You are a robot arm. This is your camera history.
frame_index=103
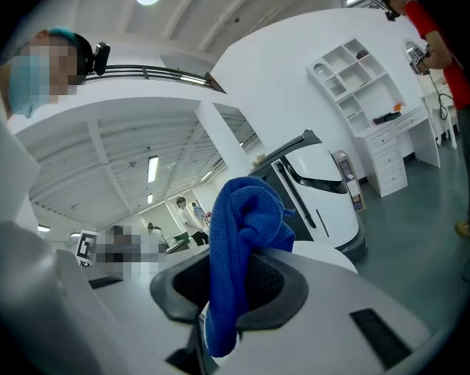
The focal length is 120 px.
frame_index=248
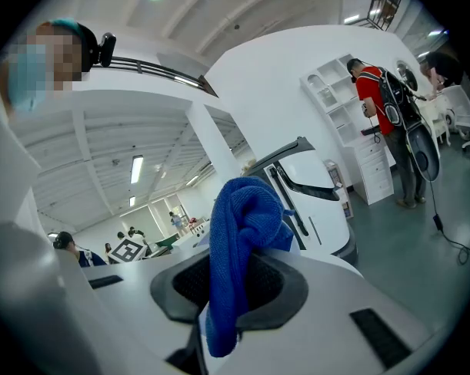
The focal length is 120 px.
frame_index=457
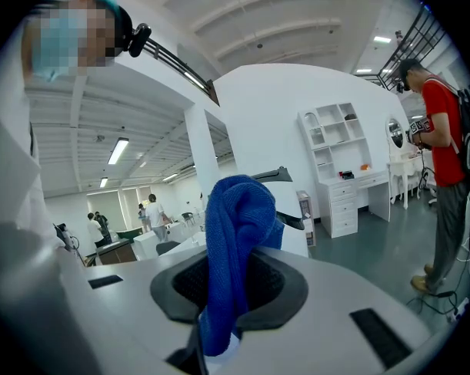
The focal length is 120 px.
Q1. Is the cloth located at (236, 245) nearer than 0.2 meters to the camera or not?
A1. Yes.

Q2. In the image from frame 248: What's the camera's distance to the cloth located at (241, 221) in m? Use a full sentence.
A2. The cloth located at (241, 221) has a depth from the camera of 0.09 meters.

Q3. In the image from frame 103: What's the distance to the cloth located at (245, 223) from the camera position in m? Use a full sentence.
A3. Along the camera's viewing axis, the cloth located at (245, 223) is 0.09 meters out.

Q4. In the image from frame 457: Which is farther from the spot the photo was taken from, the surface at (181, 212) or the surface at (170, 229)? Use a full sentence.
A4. Seen from the camera, of the surface at (181, 212) and the surface at (170, 229) the further one is the surface at (181, 212).

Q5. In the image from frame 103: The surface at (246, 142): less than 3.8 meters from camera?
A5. No.

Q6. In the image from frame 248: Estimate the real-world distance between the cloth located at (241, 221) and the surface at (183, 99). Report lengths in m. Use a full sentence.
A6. From the cloth located at (241, 221) to the surface at (183, 99) it is 1.86 meters.

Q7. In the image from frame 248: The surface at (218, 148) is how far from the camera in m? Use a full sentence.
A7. The camera sees the surface at (218, 148) at a depth of 1.45 meters.

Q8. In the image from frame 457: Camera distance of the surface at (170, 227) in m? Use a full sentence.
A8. Seen from the camera, the surface at (170, 227) lies at a depth of 3.20 meters.

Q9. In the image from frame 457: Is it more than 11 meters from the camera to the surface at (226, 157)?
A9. No.

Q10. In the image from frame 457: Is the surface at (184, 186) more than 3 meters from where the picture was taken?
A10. Yes.

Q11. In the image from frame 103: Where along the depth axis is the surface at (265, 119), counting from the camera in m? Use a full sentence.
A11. The surface at (265, 119) appears at a camera distance of 1.91 meters.

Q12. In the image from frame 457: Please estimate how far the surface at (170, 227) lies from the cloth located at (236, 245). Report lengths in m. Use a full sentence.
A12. Measured in 3D, the distance from the surface at (170, 227) to the cloth located at (236, 245) is 3.88 meters.

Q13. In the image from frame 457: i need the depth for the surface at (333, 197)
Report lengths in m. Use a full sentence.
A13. From where the picture was taken, the surface at (333, 197) is about 1.19 meters away.

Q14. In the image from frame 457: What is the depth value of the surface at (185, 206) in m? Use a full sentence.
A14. The surface at (185, 206) appears at a camera distance of 5.09 meters.

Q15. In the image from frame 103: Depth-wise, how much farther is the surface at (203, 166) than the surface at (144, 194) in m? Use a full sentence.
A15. Behind the surface at (144, 194), at a greater camera distance, sits the surface at (203, 166), by 1.20 meters.

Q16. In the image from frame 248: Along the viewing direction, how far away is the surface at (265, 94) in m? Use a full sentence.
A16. The camera sees the surface at (265, 94) at a depth of 1.68 meters.

